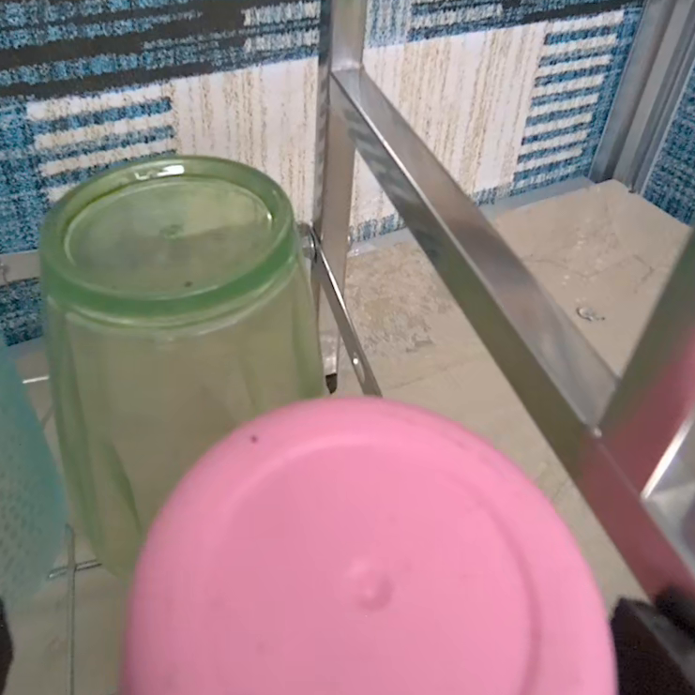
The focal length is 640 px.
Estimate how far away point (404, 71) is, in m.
0.385
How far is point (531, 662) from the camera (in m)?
0.071
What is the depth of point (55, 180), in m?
0.320
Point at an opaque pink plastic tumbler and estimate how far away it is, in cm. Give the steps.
Pixel: (368, 658)
Edges: (128, 627), (606, 627)
Span in the image = 606 - 128 = 478 px
Actual span: about 5.6 cm
Depth = focal length * actual span / span in the image = 640 * 5.6 / 478 = 7.5 cm
